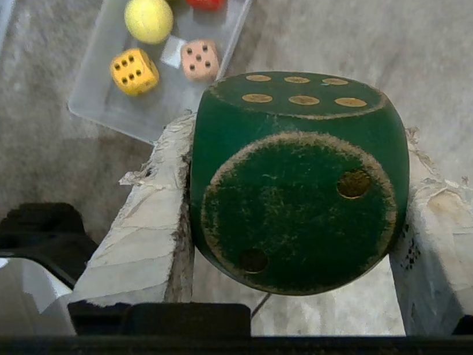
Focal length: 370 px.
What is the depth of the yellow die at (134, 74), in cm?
50.2
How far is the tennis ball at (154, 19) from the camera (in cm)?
49.8
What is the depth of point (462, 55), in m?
0.534
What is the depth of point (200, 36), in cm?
55.4
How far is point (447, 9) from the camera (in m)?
0.532
